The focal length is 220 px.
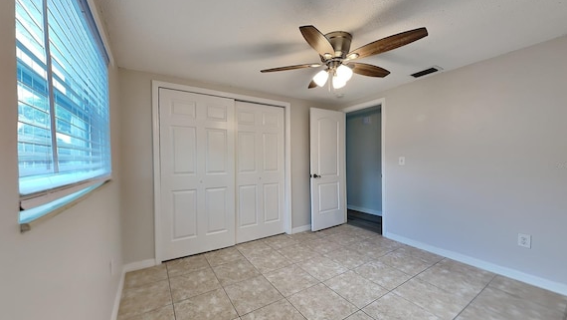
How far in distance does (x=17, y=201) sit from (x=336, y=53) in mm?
1866

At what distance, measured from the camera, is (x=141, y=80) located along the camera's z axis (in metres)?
2.26

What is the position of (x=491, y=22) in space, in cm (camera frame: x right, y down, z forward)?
(151, -100, 172)

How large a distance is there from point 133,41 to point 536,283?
4.04m

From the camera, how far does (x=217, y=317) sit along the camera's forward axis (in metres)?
1.53

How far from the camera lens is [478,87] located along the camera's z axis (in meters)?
2.38

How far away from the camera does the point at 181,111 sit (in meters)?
2.46

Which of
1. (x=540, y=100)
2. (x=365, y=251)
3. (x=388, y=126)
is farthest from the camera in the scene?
(x=388, y=126)

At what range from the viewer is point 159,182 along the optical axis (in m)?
2.33

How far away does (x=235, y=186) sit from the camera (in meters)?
2.85

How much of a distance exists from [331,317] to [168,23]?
243 centimetres

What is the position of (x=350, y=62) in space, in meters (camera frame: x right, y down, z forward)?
(0.57, -0.84, 1.94)

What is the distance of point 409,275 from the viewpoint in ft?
7.10

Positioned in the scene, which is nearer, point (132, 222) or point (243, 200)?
point (132, 222)

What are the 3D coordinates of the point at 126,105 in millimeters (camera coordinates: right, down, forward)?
(-1659, -572, 2181)

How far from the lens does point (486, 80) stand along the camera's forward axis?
7.66 feet

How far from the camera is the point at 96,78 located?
136 cm

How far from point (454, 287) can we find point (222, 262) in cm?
221

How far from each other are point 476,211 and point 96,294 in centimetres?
329

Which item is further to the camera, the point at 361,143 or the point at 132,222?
the point at 361,143

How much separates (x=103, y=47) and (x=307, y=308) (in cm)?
243

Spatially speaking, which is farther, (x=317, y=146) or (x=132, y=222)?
(x=317, y=146)

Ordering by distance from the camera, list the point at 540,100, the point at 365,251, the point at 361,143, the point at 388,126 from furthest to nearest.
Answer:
the point at 361,143
the point at 388,126
the point at 365,251
the point at 540,100
